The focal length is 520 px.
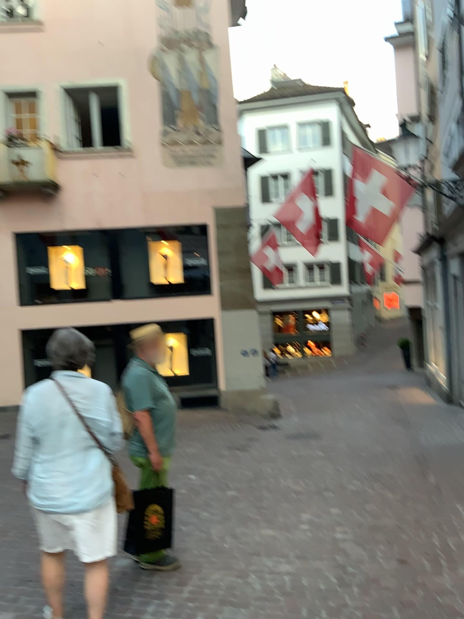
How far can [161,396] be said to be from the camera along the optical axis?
3.76 meters

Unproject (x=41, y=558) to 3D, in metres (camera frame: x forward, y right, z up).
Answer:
(2.81, -1.03, -1.39)

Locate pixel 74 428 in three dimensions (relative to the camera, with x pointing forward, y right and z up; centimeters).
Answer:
(259, -78, -63)

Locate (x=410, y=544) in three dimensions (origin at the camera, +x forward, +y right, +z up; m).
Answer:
(4.11, 1.43, -1.92)

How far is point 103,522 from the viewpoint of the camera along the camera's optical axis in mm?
2656

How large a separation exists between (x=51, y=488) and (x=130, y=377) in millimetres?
1246

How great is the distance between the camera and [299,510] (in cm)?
492

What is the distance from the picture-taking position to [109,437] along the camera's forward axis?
106 inches

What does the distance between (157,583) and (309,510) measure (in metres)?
1.91

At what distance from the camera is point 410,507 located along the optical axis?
4895 millimetres

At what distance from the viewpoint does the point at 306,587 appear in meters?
3.39

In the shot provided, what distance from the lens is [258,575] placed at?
11.7ft

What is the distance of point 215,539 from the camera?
4285 mm

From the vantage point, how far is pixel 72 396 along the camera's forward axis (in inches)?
103
